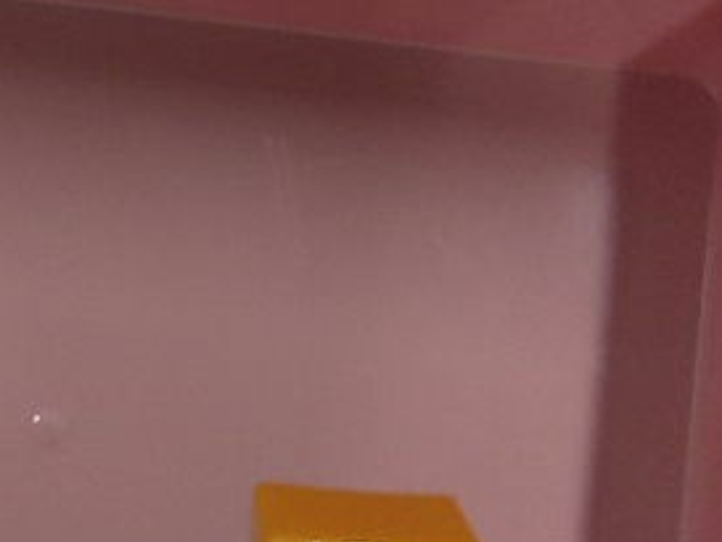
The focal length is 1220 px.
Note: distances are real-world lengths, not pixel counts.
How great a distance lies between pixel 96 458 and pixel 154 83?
0.315 feet

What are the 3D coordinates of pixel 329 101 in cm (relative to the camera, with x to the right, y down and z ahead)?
(-0.8, -4.3, 30.9)

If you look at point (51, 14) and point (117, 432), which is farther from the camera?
point (51, 14)

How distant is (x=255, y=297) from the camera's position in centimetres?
29.9

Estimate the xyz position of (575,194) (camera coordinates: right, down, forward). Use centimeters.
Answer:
(5.2, -1.9, 30.4)

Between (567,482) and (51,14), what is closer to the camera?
(567,482)

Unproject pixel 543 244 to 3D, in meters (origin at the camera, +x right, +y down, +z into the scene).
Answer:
(0.044, -0.007, 0.301)

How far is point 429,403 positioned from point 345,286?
0.113 ft

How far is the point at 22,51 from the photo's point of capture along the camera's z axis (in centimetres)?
31.2

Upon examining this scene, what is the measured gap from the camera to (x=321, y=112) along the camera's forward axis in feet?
1.01

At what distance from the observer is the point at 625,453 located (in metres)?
0.29

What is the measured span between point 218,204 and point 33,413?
0.07 m

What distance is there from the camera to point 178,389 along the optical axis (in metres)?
0.29

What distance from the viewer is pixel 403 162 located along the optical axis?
30.5cm

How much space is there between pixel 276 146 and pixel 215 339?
5.1cm

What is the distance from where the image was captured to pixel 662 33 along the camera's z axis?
28.8 centimetres

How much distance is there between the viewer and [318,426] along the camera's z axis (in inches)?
11.54

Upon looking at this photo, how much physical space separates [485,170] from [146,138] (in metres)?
0.09

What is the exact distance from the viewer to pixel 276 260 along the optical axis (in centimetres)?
30.1
